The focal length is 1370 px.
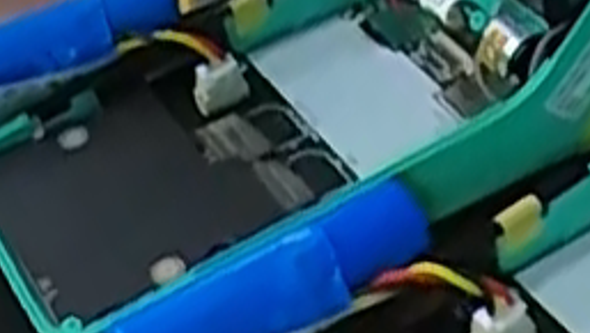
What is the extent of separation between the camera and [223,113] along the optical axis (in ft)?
1.106

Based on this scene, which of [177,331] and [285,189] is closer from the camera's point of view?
[177,331]

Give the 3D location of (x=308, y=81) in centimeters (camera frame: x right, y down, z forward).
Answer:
(0.3, -2.2, 34.8)

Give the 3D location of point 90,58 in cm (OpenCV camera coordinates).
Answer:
(-5.0, -2.7, 33.3)

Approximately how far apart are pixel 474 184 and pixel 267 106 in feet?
0.180

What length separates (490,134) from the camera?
308mm

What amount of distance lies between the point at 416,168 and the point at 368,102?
0.167 feet

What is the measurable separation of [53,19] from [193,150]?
4.9cm

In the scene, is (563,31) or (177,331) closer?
(177,331)

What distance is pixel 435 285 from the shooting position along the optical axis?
10.91 inches

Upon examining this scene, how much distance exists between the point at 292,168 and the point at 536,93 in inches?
2.27

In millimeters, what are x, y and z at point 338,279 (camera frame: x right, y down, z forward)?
(8, 22, 271)

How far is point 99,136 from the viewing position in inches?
13.11

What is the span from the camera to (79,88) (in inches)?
13.15

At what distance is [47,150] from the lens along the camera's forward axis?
1.092 feet

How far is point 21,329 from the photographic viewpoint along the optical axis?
29.0 centimetres

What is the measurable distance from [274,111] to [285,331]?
0.081 metres

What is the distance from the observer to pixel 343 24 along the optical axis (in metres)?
0.354

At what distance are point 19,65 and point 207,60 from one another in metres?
0.048

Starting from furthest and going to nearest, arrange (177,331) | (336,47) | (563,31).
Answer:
(336,47) > (563,31) > (177,331)

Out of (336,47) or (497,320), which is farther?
(336,47)

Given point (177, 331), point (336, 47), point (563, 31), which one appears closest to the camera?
point (177, 331)

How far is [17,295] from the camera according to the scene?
0.293 meters
